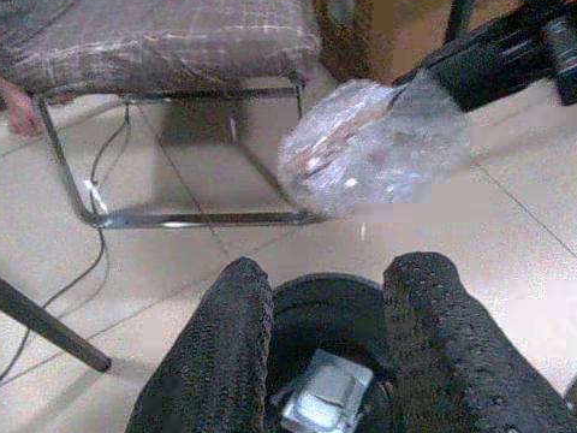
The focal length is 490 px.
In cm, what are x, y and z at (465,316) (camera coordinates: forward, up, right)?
(7.3, -1.5, 2.7)

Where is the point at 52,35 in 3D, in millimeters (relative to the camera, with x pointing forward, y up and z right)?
(663, 241, -315)

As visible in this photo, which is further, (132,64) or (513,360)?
(132,64)

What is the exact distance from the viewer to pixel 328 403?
28.16 inches

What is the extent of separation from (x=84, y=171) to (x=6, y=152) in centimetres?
20.2

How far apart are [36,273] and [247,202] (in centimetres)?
42.8

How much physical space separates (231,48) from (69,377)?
0.604 m

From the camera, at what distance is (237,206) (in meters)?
0.996

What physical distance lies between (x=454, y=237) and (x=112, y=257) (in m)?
0.656

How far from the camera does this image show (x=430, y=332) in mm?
73

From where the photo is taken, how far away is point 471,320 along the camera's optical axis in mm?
73

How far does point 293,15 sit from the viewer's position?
25.58 inches

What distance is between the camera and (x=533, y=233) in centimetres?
93.0

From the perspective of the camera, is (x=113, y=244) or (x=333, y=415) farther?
(x=113, y=244)

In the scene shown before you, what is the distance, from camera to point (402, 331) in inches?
3.37

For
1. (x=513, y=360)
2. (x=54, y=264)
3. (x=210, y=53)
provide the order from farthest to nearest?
(x=54, y=264), (x=210, y=53), (x=513, y=360)

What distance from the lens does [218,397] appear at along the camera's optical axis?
2.45 inches

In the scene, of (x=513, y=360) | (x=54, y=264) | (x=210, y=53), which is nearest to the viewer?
(x=513, y=360)

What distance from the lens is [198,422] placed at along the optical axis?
0.194 ft

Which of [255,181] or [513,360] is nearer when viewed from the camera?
[513,360]

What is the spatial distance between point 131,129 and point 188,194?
232mm

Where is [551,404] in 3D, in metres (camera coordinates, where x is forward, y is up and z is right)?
(0.060, -0.023, 0.033)

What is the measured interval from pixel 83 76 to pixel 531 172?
843 mm
